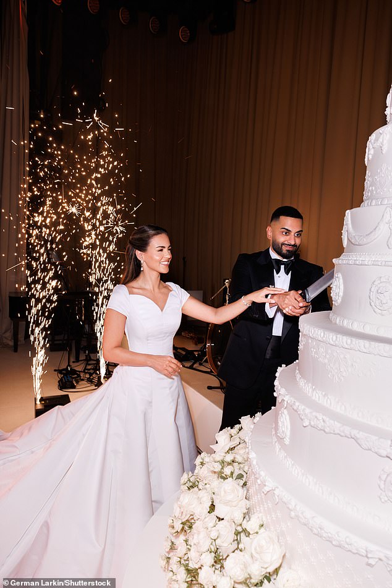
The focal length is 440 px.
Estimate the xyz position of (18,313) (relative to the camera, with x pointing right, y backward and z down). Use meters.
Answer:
(-2.86, -7.11, 0.32)

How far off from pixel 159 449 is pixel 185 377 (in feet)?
11.0

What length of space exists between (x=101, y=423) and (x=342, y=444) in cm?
172

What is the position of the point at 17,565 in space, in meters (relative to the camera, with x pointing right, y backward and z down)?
(-0.86, -2.13, 1.31)

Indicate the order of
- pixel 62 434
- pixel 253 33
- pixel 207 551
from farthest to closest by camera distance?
pixel 253 33 > pixel 62 434 > pixel 207 551

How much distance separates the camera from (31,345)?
785 centimetres

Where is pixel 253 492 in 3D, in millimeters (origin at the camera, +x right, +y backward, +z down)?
(180, -1395, 626)

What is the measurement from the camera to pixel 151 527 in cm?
163

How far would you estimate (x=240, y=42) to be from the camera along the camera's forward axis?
27.7 ft

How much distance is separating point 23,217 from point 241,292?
652cm

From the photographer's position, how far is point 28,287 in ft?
28.5

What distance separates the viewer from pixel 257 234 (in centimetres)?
795

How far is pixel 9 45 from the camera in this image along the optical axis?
308 inches

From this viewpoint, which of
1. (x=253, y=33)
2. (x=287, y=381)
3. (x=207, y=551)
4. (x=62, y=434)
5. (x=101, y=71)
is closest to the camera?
(x=207, y=551)

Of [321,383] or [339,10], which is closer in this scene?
[321,383]

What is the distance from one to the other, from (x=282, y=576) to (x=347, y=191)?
5583mm

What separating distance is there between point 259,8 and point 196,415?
7153 mm

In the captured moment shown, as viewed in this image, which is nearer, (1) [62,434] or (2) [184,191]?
(1) [62,434]

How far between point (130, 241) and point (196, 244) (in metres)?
7.27

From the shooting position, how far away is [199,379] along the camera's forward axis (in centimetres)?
583

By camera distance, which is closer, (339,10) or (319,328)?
(319,328)

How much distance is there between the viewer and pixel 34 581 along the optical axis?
206cm

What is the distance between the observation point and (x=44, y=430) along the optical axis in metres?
2.92
